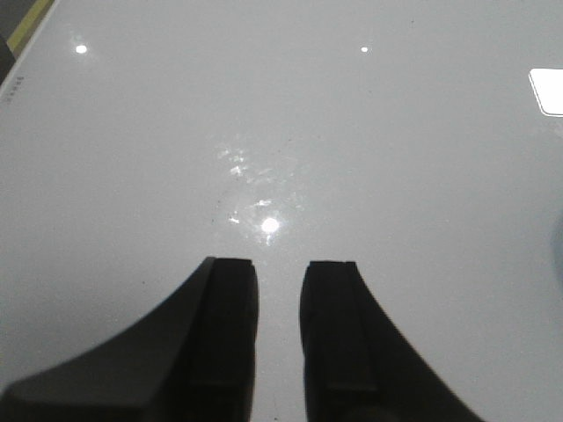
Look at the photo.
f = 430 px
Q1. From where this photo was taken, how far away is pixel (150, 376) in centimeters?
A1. 6.6 centimetres.

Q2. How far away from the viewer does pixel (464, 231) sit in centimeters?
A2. 37.2 centimetres.

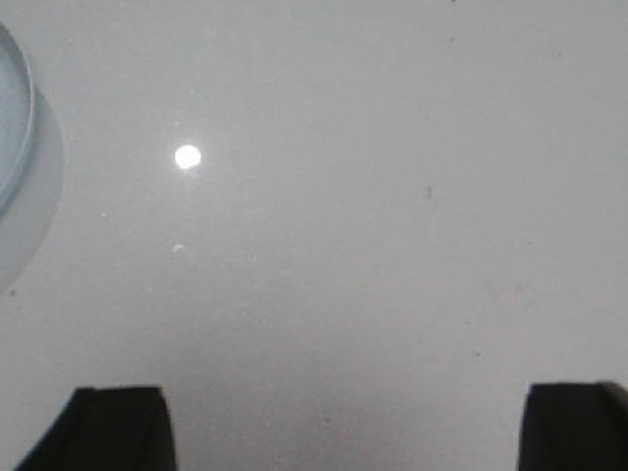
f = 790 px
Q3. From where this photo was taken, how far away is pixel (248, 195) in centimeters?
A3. 38.3 centimetres.

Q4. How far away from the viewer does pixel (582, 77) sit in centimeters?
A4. 40.2 centimetres.

